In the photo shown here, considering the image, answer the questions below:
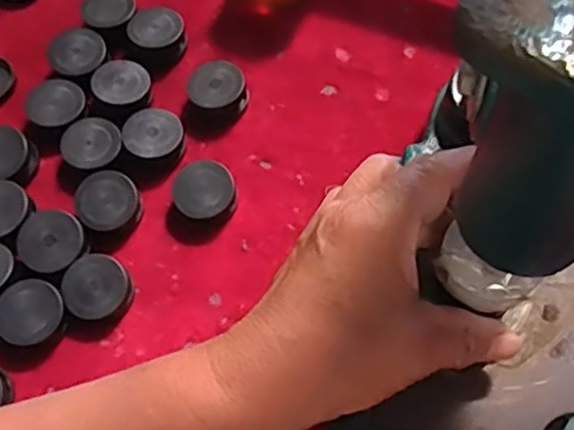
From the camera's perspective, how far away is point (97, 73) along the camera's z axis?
0.38 meters

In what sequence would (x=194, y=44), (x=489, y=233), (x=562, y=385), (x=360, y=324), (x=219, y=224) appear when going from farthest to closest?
(x=194, y=44) > (x=219, y=224) > (x=562, y=385) > (x=360, y=324) > (x=489, y=233)

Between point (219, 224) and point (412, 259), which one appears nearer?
point (412, 259)

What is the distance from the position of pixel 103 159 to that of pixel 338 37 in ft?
0.53

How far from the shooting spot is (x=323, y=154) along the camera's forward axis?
37.9 cm

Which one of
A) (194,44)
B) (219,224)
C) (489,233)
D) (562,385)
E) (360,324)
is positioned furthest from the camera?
(194,44)

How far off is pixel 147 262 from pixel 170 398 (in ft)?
0.41

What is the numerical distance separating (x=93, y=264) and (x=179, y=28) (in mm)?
151

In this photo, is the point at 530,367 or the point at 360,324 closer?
the point at 360,324

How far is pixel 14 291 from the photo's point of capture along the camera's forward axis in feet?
1.09

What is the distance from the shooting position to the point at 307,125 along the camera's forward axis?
15.22 inches

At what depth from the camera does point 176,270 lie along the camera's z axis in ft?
1.16

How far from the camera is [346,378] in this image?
0.24 metres

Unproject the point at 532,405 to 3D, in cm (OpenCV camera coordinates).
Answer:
(10.9, 8.4, 29.0)

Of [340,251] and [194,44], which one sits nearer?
[340,251]

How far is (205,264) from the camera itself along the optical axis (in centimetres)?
35.4

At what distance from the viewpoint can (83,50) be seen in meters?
0.39

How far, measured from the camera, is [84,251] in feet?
1.12

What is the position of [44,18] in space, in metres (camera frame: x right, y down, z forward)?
(-0.149, -0.121, 0.412)

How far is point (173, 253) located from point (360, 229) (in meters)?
0.14

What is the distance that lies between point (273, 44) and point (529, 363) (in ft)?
0.78

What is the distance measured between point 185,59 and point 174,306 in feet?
0.50

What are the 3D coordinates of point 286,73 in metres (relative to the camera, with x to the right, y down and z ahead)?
(0.000, -0.085, 0.399)
